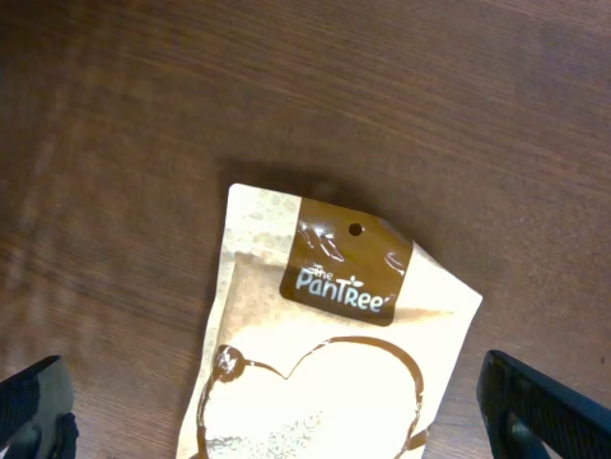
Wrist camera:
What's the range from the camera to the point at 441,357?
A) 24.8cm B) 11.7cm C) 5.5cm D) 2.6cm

A)

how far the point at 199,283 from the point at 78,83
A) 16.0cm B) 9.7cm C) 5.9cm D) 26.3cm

A)

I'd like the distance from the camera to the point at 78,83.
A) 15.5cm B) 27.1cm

B)

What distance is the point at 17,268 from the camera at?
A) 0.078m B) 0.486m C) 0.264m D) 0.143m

C)

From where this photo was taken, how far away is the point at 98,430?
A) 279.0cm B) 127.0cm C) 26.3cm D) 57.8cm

C)

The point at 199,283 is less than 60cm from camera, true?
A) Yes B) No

A)

